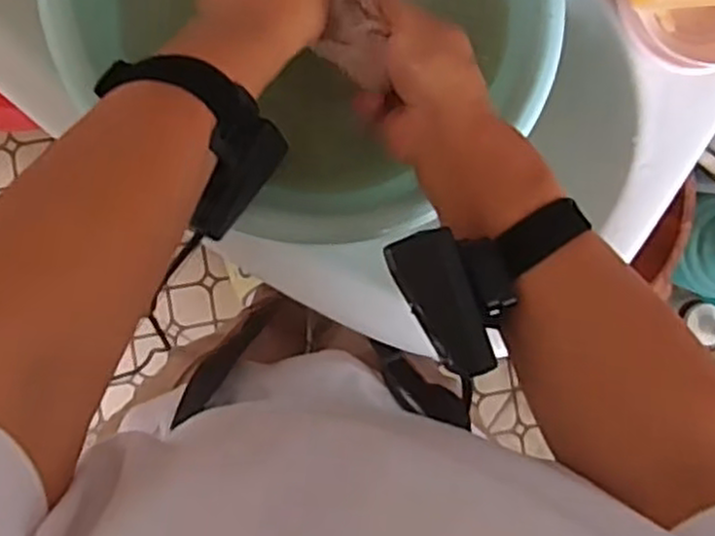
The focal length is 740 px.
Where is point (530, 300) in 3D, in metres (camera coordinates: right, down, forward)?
(0.081, 0.012, 0.348)

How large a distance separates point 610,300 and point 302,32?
0.21m

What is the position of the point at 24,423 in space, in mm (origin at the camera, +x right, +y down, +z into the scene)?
(-105, 47, 249)

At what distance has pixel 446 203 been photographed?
381mm

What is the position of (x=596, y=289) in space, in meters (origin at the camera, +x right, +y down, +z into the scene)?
(0.109, 0.007, 0.337)

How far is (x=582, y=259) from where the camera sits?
34.2 centimetres

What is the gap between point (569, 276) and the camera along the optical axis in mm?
341

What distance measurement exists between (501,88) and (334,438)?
27.1 centimetres

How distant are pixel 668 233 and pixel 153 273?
0.74m

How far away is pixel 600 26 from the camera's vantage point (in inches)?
19.25

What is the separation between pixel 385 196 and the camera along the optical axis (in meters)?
0.46

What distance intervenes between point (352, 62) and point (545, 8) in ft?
0.46

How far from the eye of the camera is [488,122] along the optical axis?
1.217ft

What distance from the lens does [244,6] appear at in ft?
1.22

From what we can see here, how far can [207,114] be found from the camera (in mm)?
329

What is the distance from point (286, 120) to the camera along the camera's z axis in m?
0.49

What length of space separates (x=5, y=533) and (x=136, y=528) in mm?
35
